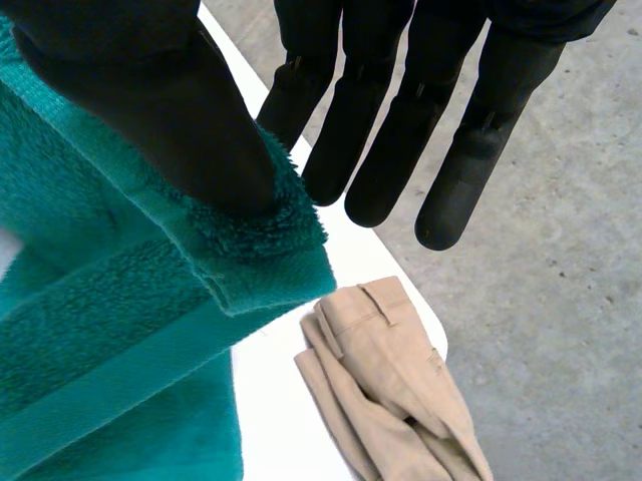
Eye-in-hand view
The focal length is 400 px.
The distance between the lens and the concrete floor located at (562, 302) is 0.623 m.
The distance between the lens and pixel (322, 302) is 0.373 m.
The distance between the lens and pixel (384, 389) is 0.338 m.
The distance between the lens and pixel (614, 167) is 0.547 m.
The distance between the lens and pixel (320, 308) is 0.374 m.
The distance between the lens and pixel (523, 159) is 0.588 m.
